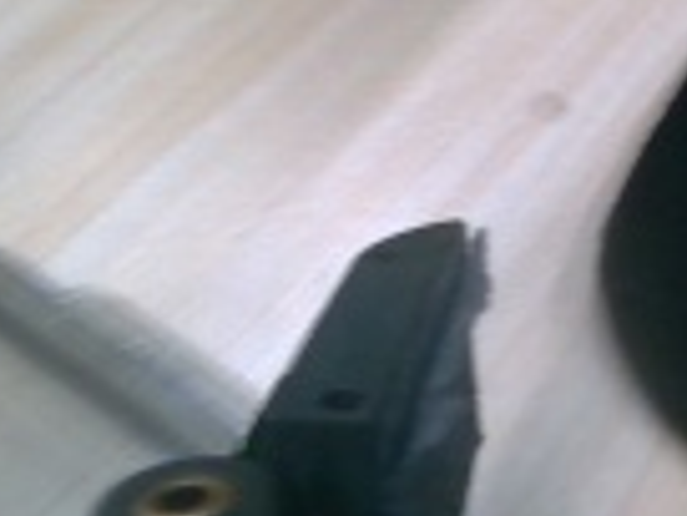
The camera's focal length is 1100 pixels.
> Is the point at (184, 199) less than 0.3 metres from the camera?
yep
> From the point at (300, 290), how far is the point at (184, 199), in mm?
22 millimetres
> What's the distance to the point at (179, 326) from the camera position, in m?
0.153 metres
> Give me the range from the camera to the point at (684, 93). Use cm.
17.1 centimetres
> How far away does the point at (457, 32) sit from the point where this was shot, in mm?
181 millimetres
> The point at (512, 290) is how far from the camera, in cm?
15.7 centimetres
